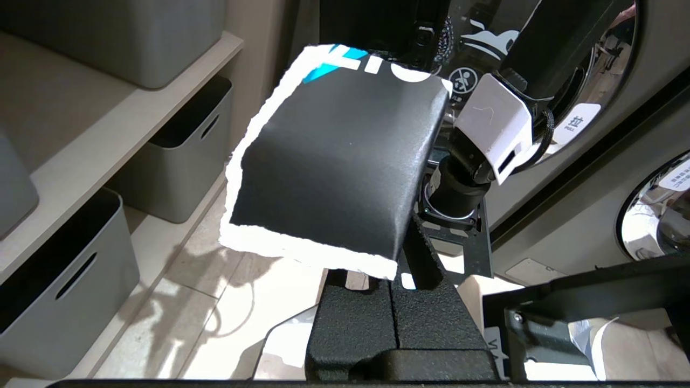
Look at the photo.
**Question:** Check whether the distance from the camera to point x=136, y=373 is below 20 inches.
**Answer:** No

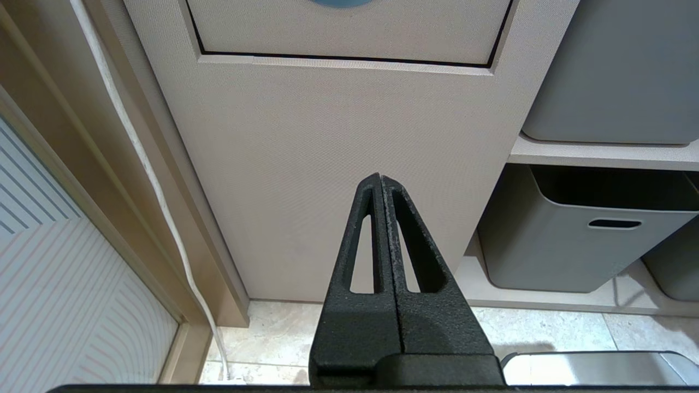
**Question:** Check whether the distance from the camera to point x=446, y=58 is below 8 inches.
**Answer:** No

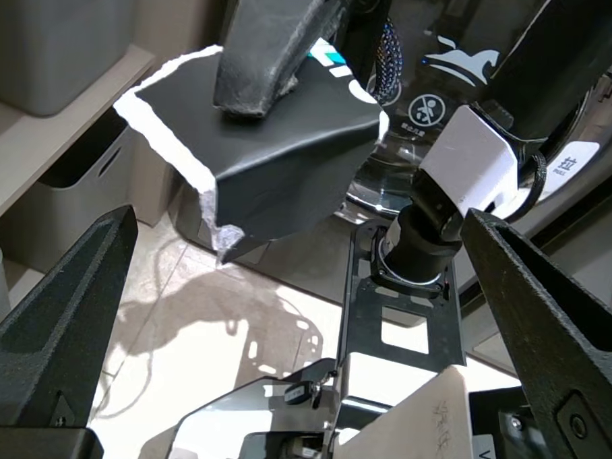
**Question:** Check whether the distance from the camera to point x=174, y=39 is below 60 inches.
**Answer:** Yes

